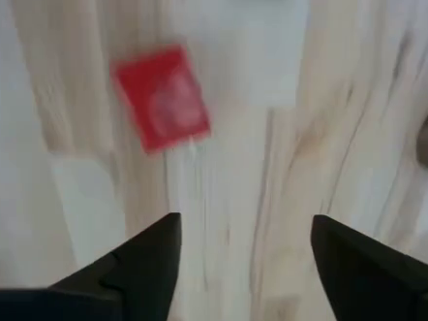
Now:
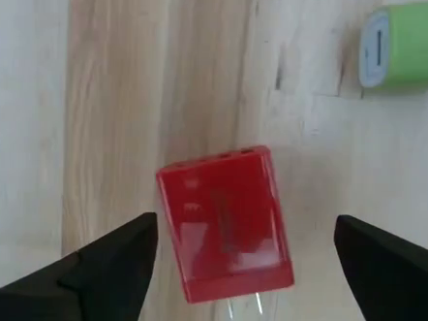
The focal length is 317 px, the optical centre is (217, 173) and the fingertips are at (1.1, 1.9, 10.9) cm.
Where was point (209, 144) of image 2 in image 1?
[139, 34]
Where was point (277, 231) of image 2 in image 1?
[199, 105]
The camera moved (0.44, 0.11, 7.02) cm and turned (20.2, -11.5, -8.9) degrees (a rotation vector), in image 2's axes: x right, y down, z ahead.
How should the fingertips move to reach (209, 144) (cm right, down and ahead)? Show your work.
In image 1: (139, 34)
Lens distortion: small, but there's too little parallax to triangulate reliably
Estimated depth ≈ 13.9 cm
Right of the camera = (x - centre x) * depth / focal length = (209 - 217) * 13.9 / 317 = -0.4 cm
Down from the camera = (y - centre y) * depth / focal length = (144 - 173) * 13.9 / 317 = -1.3 cm
Offset = (right, down, depth) - fingertips = (-0.4, -1.3, 13.9) - (1.1, 1.9, 10.9) = (-1.5, -3.2, 3.0) cm
Between the fingers? no
